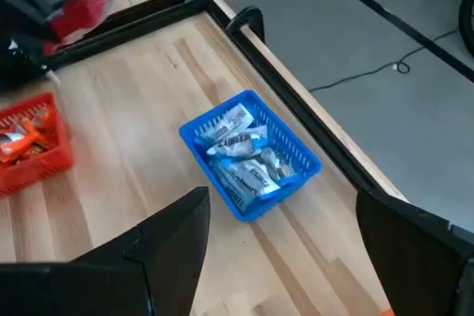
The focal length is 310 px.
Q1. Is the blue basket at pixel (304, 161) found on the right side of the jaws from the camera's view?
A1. yes

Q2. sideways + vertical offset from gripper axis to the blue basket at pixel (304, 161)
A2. right 4.3 centimetres, down 9.1 centimetres

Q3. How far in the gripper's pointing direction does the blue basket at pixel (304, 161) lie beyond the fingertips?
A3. ~24.5 centimetres

